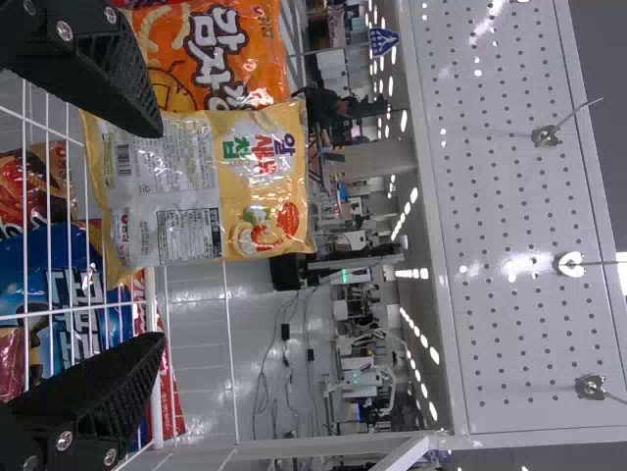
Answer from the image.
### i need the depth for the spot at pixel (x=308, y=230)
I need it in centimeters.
49.6 centimeters.

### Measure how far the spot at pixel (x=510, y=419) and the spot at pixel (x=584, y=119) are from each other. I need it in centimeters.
Best guess: 33.6 centimeters.

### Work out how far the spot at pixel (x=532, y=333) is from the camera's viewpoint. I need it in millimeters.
Around 408 millimeters.

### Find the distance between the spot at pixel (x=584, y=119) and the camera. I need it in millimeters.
Roughly 423 millimeters from the viewpoint.

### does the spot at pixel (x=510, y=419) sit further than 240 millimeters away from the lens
Yep.

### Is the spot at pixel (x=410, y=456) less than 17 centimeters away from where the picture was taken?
Nope.

